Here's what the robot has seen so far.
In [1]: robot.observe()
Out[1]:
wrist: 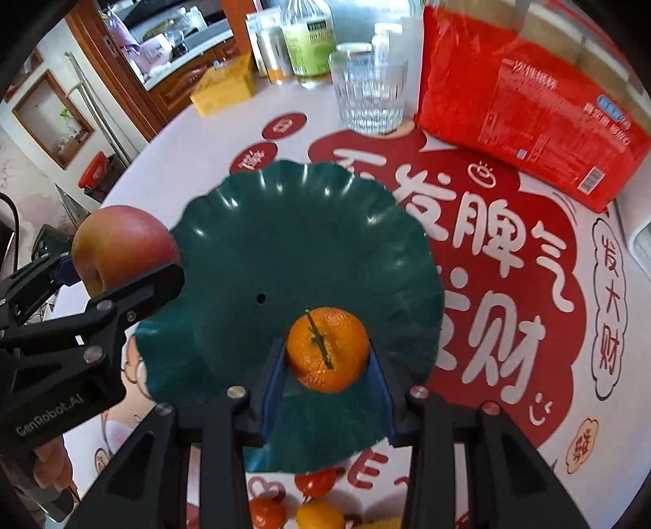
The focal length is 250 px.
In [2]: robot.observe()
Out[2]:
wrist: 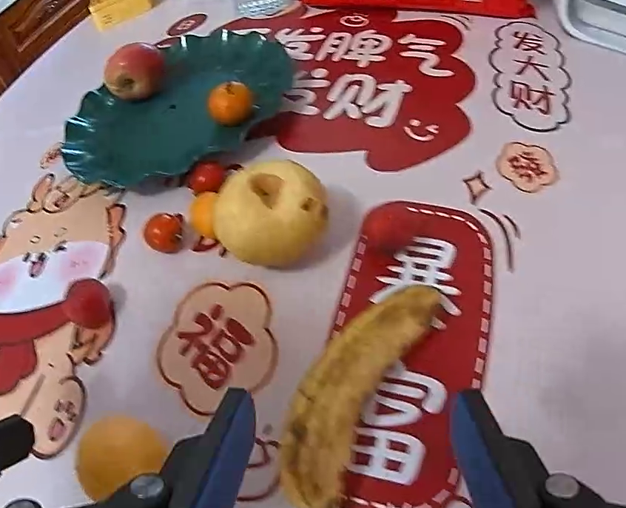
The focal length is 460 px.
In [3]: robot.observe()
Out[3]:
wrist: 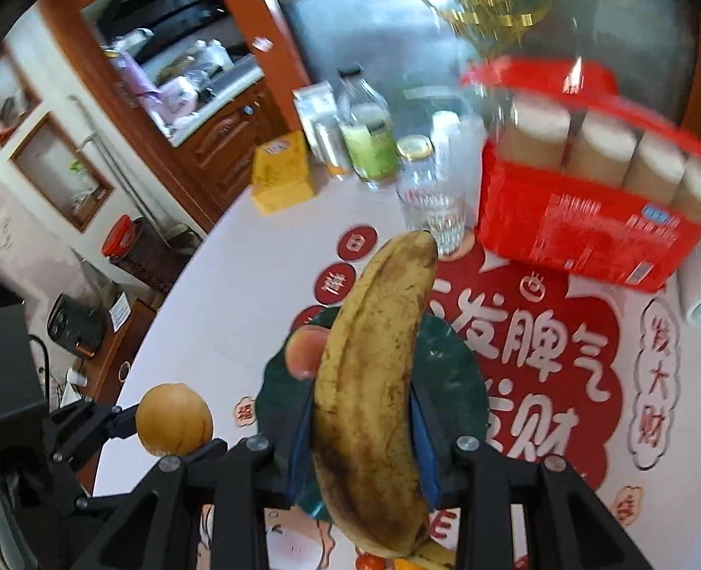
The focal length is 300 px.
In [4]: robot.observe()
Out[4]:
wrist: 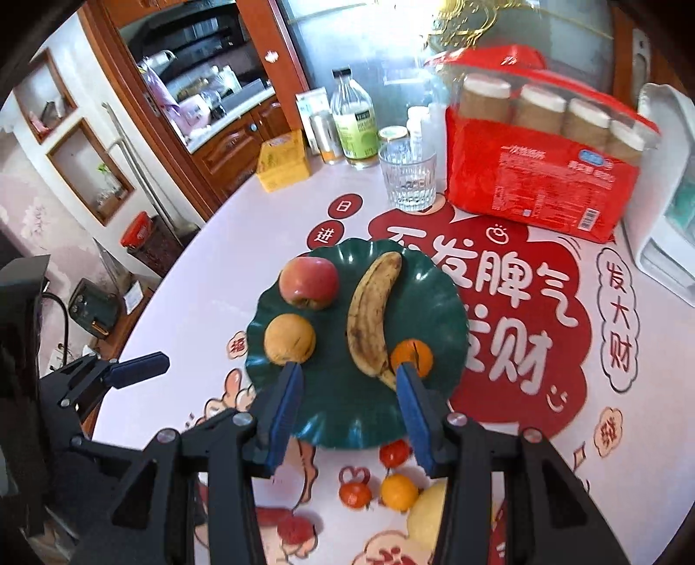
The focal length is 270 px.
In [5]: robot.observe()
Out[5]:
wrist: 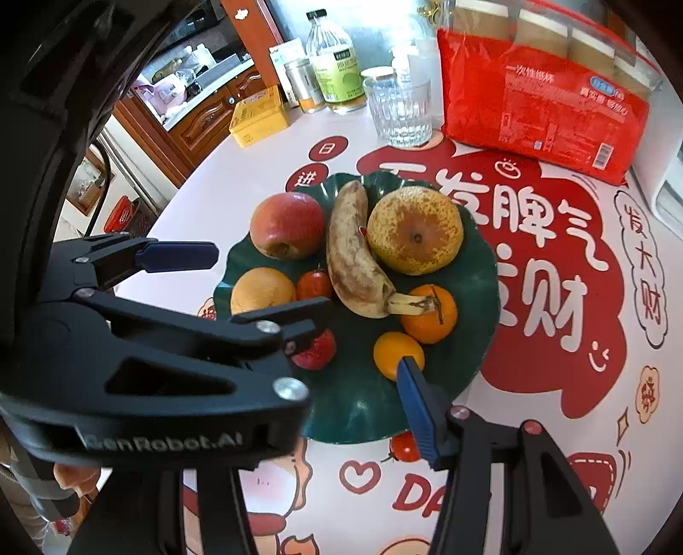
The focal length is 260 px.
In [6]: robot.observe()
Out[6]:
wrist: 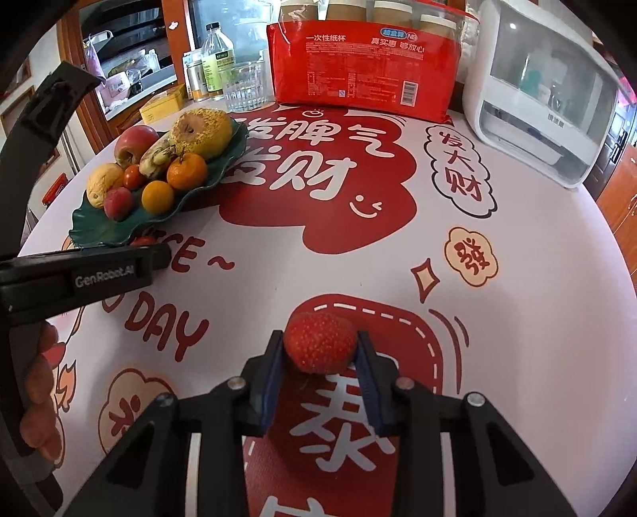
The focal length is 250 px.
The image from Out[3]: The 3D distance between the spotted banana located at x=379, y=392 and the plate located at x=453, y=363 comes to 20.6 centimetres.
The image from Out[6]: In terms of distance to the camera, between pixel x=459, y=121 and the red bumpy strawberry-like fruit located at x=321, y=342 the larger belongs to pixel x=459, y=121.
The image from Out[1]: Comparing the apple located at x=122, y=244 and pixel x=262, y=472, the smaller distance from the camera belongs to the apple located at x=122, y=244.
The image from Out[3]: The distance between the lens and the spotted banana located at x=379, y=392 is 9.3 centimetres.
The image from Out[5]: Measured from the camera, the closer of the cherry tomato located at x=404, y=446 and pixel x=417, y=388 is pixel x=417, y=388.
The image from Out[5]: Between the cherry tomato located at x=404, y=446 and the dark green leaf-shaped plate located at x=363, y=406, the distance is 4.0 centimetres.
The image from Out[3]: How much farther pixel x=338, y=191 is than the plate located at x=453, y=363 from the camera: 20.8 centimetres.
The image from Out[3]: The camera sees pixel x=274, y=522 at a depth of 24.7 centimetres.
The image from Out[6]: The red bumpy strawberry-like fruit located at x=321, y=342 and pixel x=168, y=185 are 18.6 centimetres apart.
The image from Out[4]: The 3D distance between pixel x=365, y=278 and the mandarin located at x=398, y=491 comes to 21.1 centimetres.
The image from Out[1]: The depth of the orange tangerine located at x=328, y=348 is 10.1 centimetres.
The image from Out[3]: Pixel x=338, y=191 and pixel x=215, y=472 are 46.6 centimetres apart.
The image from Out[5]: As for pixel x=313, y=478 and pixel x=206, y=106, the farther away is pixel x=206, y=106.
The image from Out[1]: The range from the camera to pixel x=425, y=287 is 14.8 centimetres.
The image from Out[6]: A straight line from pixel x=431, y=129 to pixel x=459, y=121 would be 10.9 centimetres long.
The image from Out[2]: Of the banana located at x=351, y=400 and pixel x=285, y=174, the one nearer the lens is the banana located at x=351, y=400.
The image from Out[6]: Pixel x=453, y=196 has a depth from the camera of 19.7 centimetres.
